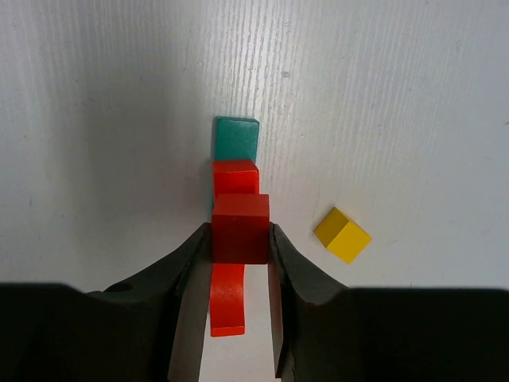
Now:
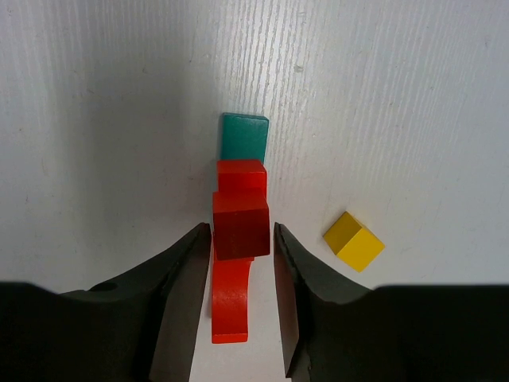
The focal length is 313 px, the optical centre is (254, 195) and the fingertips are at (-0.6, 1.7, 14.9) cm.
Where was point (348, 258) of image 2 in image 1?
[337, 251]
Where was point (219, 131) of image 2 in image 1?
[213, 134]
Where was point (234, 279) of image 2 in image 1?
[231, 275]
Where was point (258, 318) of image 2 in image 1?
[255, 311]
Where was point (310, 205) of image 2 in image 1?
[301, 202]
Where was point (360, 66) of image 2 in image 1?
[343, 70]
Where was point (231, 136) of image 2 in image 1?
[224, 138]
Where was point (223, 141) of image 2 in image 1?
[216, 143]
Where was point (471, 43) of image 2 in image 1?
[443, 47]
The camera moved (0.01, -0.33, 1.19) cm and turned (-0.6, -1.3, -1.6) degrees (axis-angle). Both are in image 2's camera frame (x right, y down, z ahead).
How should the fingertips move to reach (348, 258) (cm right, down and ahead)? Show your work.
Same point in image 1: (337, 251)
Lens distortion: small
Corrected for the turn = (337, 251) rotated by (0.6, 1.3, 1.6) degrees = (343, 250)
Parallax in y = 250 − 258 = -8 px, too small to triangulate
Depth by eye ≈ 20.2 cm
Right of the camera = (x − centre x) × depth / focal length = (348 − 254) × 20.2 / 313 = 6.1 cm
Down from the camera = (y − centre y) × depth / focal length = (258 − 195) × 20.2 / 313 = 4.1 cm
Offset = (right, down, depth) − fingertips = (6.1, 4.1, 20.2) − (-0.6, 1.7, 14.9) = (6.7, 2.4, 5.3) cm
Would closing now pinch that exact spot? no
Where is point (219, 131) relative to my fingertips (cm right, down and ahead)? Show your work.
Same point in image 1: (213, 134)
Lens distortion: small
Corrected for the turn = (213, 134) rotated by (0.6, 1.3, 1.6) degrees = (222, 130)
Parallax in x = 222 − 219 = 3 px, too small to triangulate
Depth by eye ≈ 18.3 cm
Right of the camera = (x − centre x) × depth / focal length = (219 − 254) × 18.3 / 313 = -2.0 cm
Down from the camera = (y − centre y) × depth / focal length = (131 − 195) × 18.3 / 313 = -3.7 cm
Offset = (right, down, depth) − fingertips = (-2.0, -3.7, 18.3) − (-0.6, 1.7, 14.9) = (-1.4, -5.4, 3.4) cm
Would closing now pinch that exact spot? no
